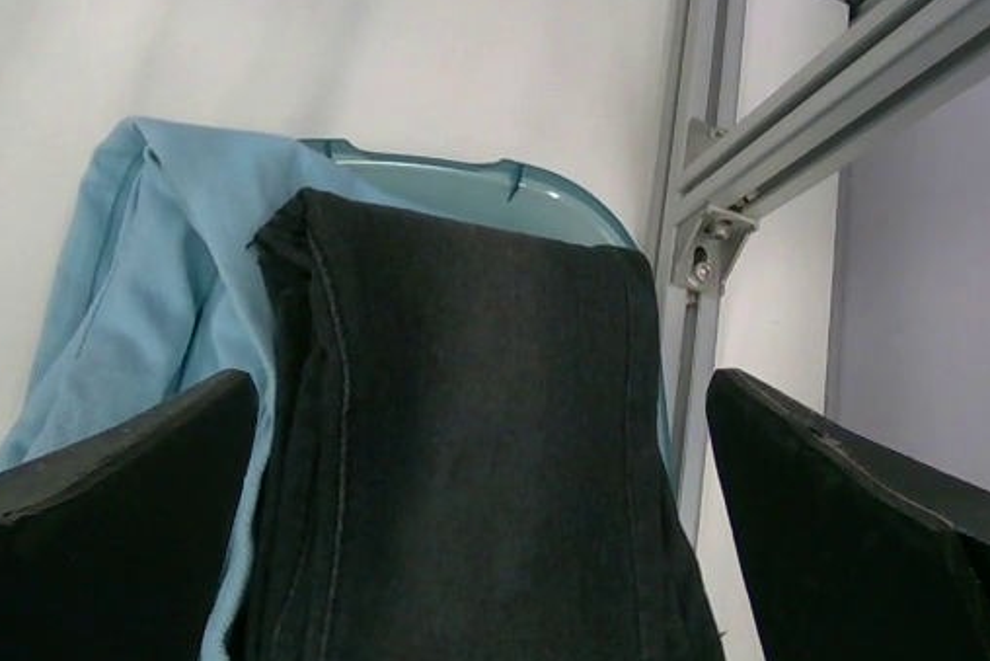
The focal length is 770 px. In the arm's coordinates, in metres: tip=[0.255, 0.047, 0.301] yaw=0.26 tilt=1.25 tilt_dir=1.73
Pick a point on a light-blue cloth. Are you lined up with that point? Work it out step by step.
Light-blue cloth: at (158, 305)
Where the gripper would land, going straight down: (372, 461)
Gap right in the picture ≈ -0.082 m
Gap up in the picture ≈ 0.062 m
Picture right, in the arm's axes = (cos(yaw), sin(yaw)) = (cos(0.26), sin(0.26)) = (0.966, 0.257)
Picture up, in the arm's axes = (-sin(yaw), cos(yaw)) = (-0.257, 0.966)
Move = gap right * picture right + gap up * picture up = -0.082 * (0.966, 0.257) + 0.062 * (-0.257, 0.966) = (-0.095, 0.039) m
New position = tip + move = (0.255, 0.047) + (-0.095, 0.039) = (0.160, 0.086) m
Length of the move = sqrt((-0.095)^2 + 0.039^2) = 0.103 m
Lined up (within 0.02 m)? 0.103 >= 0.02, so no
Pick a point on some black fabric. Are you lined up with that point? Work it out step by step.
Black fabric: at (474, 568)
Where the gripper would land, going straight down: (372, 461)
Gap right in the picture ≈ 0.052 m
Gap up in the picture ≈ -0.035 m
Picture right, in the arm's axes = (cos(yaw), sin(yaw)) = (cos(0.26), sin(0.26)) = (0.966, 0.257)
Picture up, in the arm's axes = (-sin(yaw), cos(yaw)) = (-0.257, 0.966)
Move = gap right * picture right + gap up * picture up = 0.052 * (0.966, 0.257) + (-0.035) * (-0.257, 0.966) = (0.059, -0.020) m
New position = tip + move = (0.255, 0.047) + (0.059, -0.020) = (0.314, 0.027) m
Length of the move = sqrt(0.059^2 + (-0.020)^2) = 0.062 m
Lined up (within 0.02 m)? 0.062 >= 0.02, so no
